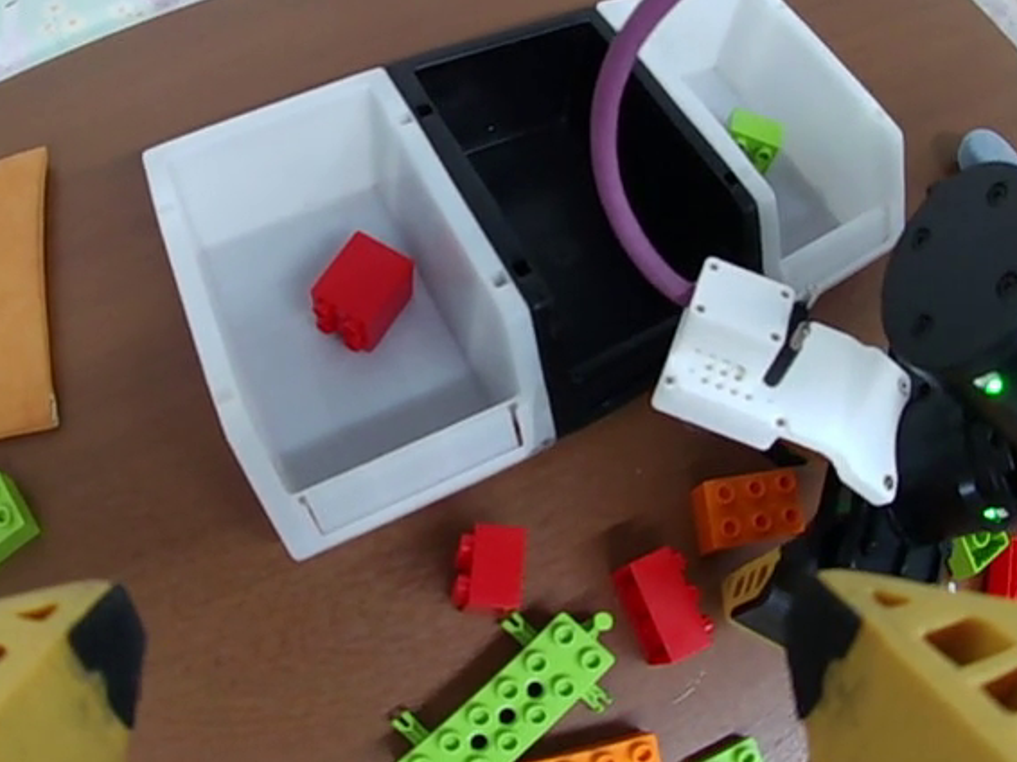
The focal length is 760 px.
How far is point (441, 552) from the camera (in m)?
0.31
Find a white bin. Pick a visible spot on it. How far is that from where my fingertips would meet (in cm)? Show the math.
Where the fingertips would meet: at (464, 643), depth ~ 9.0 cm
White bin: at (347, 441), depth ~ 33.6 cm
Forward = object depth - fingertip depth = 33.6 - 9.0 = 24.6 cm
Right of the fingertips ~ -4.7 cm
Down from the fingertips ~ 2.7 cm
Total distance = sqrt(forward**2 + right**2 + down**2) = sqrt(24.6**2 + (-4.7)**2 + 2.7**2) = 25.2 cm
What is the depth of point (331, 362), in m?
0.35
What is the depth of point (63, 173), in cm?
40.3
